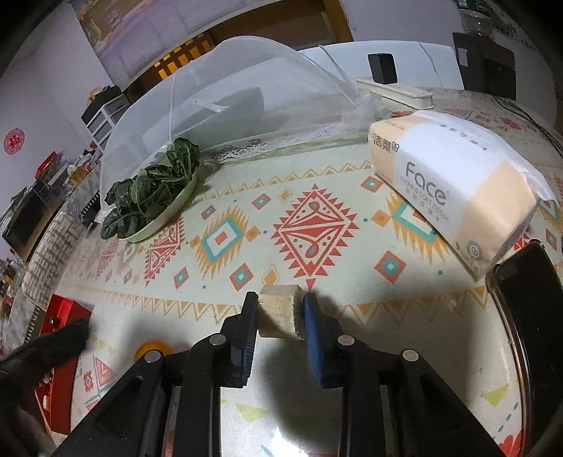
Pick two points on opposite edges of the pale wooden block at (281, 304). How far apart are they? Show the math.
Real span: about 3.0 cm
Edges: (281, 284), (281, 338)
Apparent span = 338 - 284 = 54 px
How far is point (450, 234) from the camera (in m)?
0.11
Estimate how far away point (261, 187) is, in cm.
23.9
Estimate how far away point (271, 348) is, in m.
0.13
